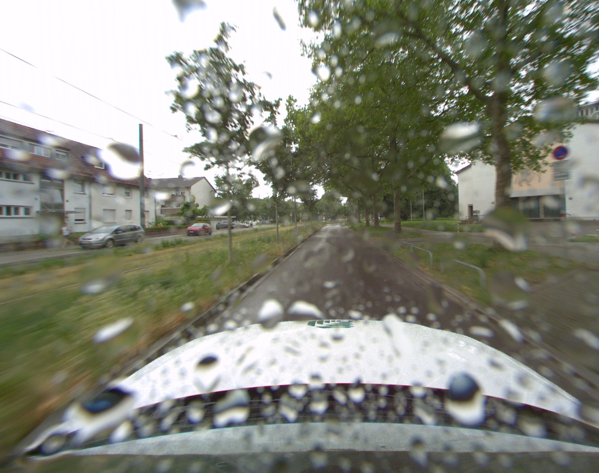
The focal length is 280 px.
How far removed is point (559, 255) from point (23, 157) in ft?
115

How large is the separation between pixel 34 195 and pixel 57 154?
5.31 meters

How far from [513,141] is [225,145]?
705 inches

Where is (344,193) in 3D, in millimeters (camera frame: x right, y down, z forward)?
(6553, -6124, 38692)

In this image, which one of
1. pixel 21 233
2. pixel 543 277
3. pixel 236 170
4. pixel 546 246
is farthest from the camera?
pixel 21 233

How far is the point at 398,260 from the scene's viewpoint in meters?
9.49

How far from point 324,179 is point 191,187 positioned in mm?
35443

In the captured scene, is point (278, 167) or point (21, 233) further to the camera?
point (21, 233)

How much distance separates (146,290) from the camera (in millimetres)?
3846

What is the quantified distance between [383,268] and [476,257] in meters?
2.51

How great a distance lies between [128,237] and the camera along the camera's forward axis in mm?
22064

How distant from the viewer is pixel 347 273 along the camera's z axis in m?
7.63

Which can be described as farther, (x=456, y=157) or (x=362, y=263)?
(x=456, y=157)

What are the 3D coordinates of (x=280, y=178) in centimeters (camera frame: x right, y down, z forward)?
(-97, -309, 1485)

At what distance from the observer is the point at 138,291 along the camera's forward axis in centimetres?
405

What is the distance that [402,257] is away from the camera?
9733mm

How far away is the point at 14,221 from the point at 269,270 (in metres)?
26.0

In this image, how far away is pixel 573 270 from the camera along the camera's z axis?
21.1 ft

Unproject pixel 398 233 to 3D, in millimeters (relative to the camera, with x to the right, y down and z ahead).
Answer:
(7399, -192, 19835)

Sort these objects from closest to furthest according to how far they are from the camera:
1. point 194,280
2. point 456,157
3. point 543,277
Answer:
point 194,280, point 543,277, point 456,157

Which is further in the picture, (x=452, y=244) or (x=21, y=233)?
(x=21, y=233)

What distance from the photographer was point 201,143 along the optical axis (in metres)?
6.94

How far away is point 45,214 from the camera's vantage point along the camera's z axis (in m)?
25.9
